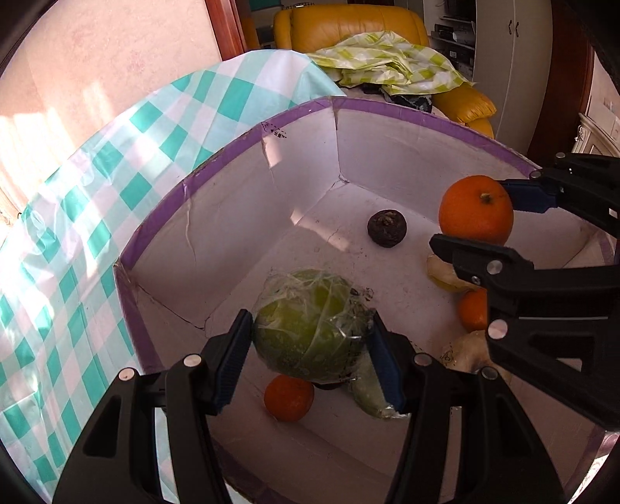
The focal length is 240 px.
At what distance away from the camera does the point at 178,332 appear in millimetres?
137

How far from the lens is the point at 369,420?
0.15 m

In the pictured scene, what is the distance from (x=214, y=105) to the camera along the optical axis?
0.929 feet

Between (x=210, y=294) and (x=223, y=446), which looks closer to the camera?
(x=223, y=446)

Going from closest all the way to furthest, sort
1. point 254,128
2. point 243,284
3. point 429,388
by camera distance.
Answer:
1. point 429,388
2. point 254,128
3. point 243,284

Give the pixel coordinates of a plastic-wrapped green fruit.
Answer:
(310, 325)

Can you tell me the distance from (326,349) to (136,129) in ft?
1.64

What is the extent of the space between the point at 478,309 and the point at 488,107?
3.086 ft

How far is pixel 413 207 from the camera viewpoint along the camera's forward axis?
0.807 ft

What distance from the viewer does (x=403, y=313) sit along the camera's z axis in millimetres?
191

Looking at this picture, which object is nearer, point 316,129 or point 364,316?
point 364,316

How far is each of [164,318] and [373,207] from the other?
230 millimetres

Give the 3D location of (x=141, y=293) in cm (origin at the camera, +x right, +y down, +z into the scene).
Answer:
(-10.5, 2.4, 12.2)

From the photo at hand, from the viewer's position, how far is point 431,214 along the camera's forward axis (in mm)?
236

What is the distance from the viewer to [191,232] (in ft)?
0.52

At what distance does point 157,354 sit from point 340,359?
8.5 cm

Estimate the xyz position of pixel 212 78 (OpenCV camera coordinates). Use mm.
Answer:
(-154, -283, 281)

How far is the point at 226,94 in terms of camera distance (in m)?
0.27
